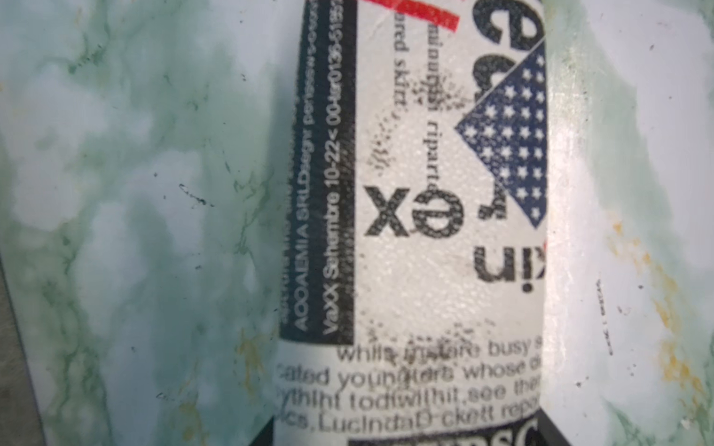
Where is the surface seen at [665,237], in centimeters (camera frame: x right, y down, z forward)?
(11.8, 0.5, 10.5)

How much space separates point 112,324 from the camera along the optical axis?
0.138 metres

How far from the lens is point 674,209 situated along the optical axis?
10.4cm

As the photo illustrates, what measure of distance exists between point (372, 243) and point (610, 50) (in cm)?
12.0

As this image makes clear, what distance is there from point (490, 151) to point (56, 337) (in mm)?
172

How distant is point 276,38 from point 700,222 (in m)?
0.175

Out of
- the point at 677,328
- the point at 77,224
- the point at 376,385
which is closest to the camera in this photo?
the point at 376,385

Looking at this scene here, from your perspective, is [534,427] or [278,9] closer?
[534,427]

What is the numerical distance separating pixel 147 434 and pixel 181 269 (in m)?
0.063

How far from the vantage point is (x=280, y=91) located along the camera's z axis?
0.126 m

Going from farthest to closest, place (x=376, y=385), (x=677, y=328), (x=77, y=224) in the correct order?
(x=77, y=224)
(x=677, y=328)
(x=376, y=385)

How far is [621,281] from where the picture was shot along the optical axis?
0.353 feet

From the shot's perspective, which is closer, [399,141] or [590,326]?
[399,141]

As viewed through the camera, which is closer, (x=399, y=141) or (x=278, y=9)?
(x=399, y=141)

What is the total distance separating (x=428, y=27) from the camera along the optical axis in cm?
6.7

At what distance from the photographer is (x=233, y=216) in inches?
5.13

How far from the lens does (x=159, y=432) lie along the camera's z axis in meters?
0.137

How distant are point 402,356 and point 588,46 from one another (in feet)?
0.413

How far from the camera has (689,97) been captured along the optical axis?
0.102 metres

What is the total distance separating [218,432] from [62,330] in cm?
7.1

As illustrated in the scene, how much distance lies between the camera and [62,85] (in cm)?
13.9

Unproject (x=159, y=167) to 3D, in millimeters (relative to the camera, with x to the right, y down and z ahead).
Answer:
(-74, -20, 134)

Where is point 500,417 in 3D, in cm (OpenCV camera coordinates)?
(3.1, 3.9, 6.3)
